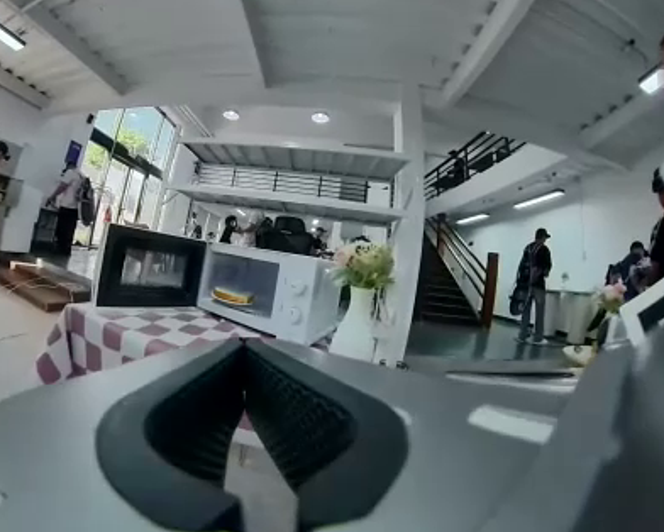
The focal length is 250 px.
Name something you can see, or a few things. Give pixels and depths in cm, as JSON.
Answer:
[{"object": "food", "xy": [234, 297], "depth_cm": 81.2}, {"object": "microwave", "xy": [268, 288], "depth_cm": 103.6}]

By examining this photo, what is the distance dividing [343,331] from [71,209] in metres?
4.800

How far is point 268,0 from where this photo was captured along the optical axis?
1262mm

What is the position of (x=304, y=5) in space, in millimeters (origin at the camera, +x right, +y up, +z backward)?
(-54, 1930, -1350)

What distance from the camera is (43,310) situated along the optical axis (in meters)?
1.522

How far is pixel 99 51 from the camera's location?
1.342 metres

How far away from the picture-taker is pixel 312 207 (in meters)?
1.970

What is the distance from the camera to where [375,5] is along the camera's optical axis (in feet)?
4.499

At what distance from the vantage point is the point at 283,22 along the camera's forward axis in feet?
4.945

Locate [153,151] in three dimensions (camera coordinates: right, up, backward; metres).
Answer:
(-4.371, 2.824, -4.885)

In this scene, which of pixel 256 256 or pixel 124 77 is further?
pixel 124 77

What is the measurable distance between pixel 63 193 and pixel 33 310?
2.279 metres

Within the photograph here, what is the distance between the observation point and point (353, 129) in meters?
5.358

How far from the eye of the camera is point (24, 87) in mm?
1304

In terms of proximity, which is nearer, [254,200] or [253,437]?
[253,437]

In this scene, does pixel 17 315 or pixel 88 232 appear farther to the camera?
pixel 88 232

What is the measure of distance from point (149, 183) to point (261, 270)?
19.952 ft

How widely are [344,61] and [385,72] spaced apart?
0.421 meters
